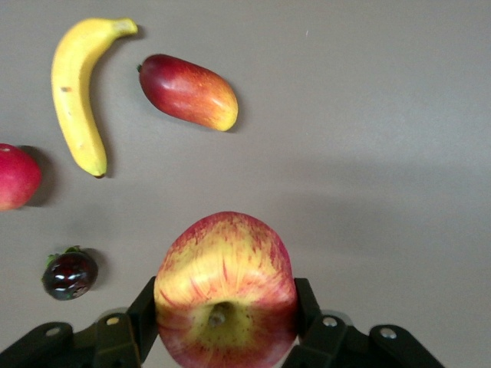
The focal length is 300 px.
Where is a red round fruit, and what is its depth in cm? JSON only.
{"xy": [15, 176], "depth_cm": 33.8}
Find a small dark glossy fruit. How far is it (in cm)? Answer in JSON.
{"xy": [70, 273], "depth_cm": 36.3}
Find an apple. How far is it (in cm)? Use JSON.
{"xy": [224, 287], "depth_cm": 12.0}
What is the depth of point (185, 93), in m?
0.32
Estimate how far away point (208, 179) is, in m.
0.39
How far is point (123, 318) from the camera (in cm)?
11.4
